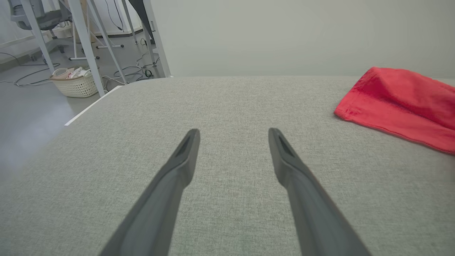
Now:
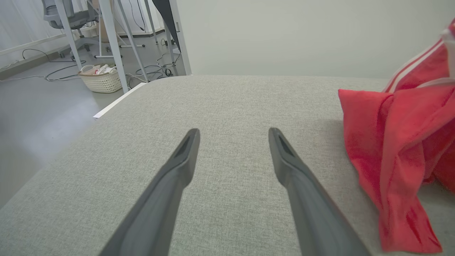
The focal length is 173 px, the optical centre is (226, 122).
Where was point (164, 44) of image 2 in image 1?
[144, 44]
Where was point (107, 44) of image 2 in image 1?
[81, 46]
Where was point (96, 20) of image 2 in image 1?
[69, 20]
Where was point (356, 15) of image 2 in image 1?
[334, 12]
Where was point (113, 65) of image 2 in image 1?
[88, 68]
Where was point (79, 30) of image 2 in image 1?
[51, 30]
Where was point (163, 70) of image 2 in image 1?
[143, 71]
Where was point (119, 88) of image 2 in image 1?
[95, 92]
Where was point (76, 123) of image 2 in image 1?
[48, 132]
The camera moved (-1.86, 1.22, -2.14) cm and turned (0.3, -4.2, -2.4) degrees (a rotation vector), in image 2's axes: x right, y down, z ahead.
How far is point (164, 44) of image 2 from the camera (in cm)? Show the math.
Match in image 1: (144, 44)
Lens distortion: small
Corrected for the turn = (144, 44) rotated by (-0.3, 4.2, 2.4) degrees = (162, 44)
Disparity in x = 162 − 164 = -2 px, too small to triangulate
Depth by eye ≈ 227.3 cm
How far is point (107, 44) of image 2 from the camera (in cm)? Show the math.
Match in image 1: (81, 46)
Lens distortion: too large to triangulate
Depth by eye ≈ 208.2 cm
